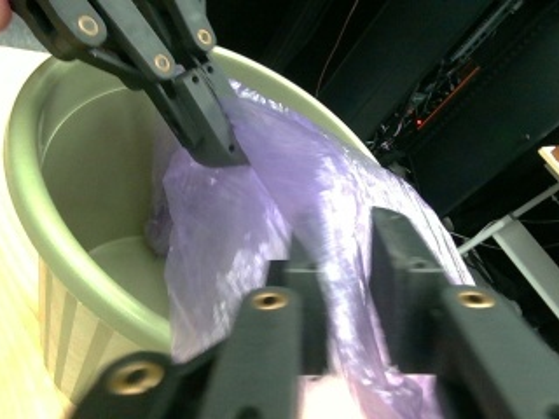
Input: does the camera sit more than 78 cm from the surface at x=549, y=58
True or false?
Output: True
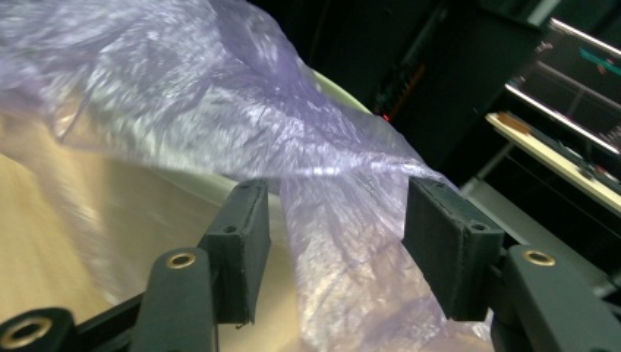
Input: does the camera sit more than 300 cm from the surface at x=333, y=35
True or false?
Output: False
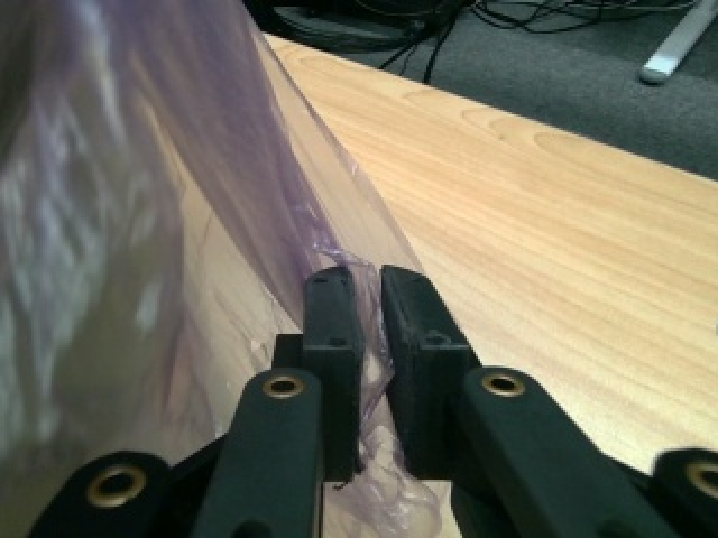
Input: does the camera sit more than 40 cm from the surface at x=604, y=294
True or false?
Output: False
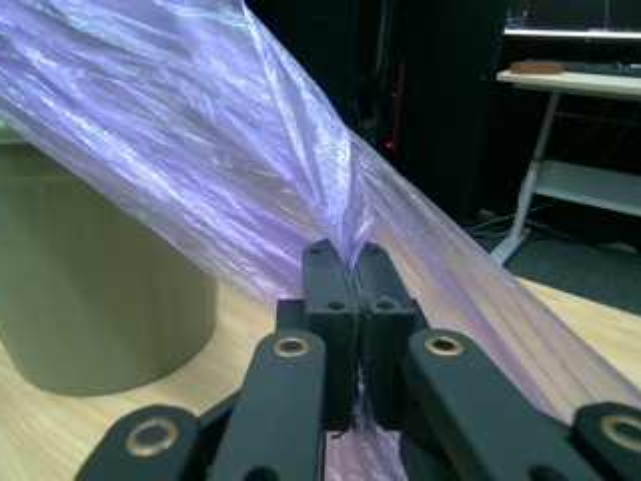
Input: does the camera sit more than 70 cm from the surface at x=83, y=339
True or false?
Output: False
